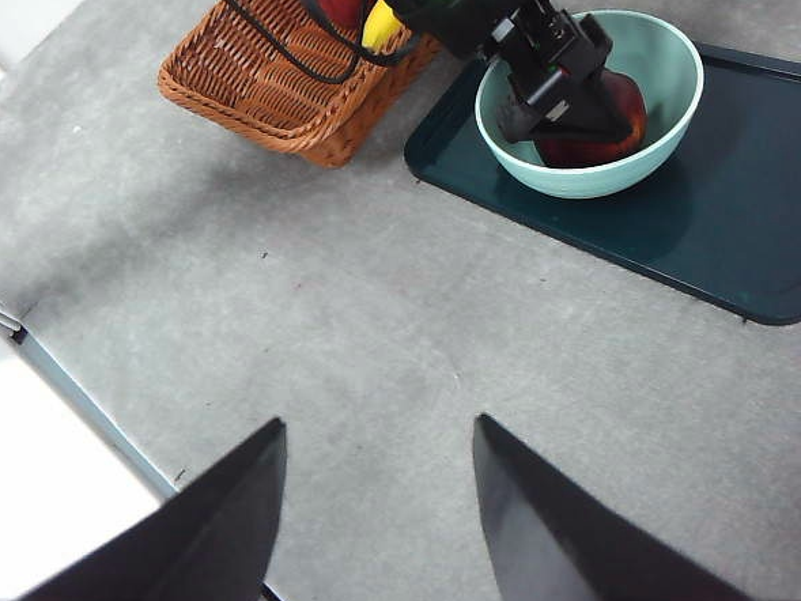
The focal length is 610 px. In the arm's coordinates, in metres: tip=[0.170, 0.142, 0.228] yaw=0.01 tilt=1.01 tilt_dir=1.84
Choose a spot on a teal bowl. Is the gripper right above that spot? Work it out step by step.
Teal bowl: pixel (654, 53)
Where the gripper would land: (540, 587)
Gap right in the image ≈ 0.109 m
Gap up in the image ≈ 0.264 m
Image right, in the arm's axes = (cos(yaw), sin(yaw)) = (cos(0.01), sin(0.01)) = (1.000, 0.010)
Image up, in the arm's axes = (-sin(yaw), cos(yaw)) = (-0.010, 1.000)
Move = gap right × image right + gap up × image up = 0.109 × (1.000, 0.010) + 0.264 × (-0.010, 1.000) = (0.106, 0.265) m
Target = tip + move = (0.170, 0.142) + (0.106, 0.265) = (0.276, 0.407) m
Distance to move = √(0.106² + 0.265²) = 0.285 m
Lined up (within 0.02 m)? 0.285 ≥ 0.02, so no
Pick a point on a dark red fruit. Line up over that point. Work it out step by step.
Dark red fruit: pixel (560, 154)
Where the gripper would land: (540, 587)
Gap right in the image ≈ 0.048 m
Gap up in the image ≈ 0.224 m
Image right, in the arm's axes = (cos(yaw), sin(yaw)) = (cos(0.01), sin(0.01)) = (1.000, 0.010)
Image up, in the arm's axes = (-sin(yaw), cos(yaw)) = (-0.010, 1.000)
Move = gap right × image right + gap up × image up = 0.048 × (1.000, 0.010) + 0.224 × (-0.010, 1.000) = (0.046, 0.224) m
Target = tip + move = (0.170, 0.142) + (0.046, 0.224) = (0.216, 0.366) m
Distance to move = √(0.046² + 0.224²) = 0.229 m
Lined up already (within 0.02 m)? 0.229 ≥ 0.02, so no
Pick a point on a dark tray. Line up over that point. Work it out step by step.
Dark tray: pixel (709, 226)
Where the gripper would land: (540, 587)
Gap right in the image ≈ 0.116 m
Gap up in the image ≈ 0.174 m
Image right, in the arm's axes = (cos(yaw), sin(yaw)) = (cos(0.01), sin(0.01)) = (1.000, 0.010)
Image up, in the arm's axes = (-sin(yaw), cos(yaw)) = (-0.010, 1.000)
Move = gap right × image right + gap up × image up = 0.116 × (1.000, 0.010) + 0.174 × (-0.010, 1.000) = (0.114, 0.175) m
Target = tip + move = (0.170, 0.142) + (0.114, 0.175) = (0.284, 0.317) m
Distance to move = √(0.114² + 0.175²) = 0.209 m
Lined up already (within 0.02 m)? 0.209 ≥ 0.02, so no
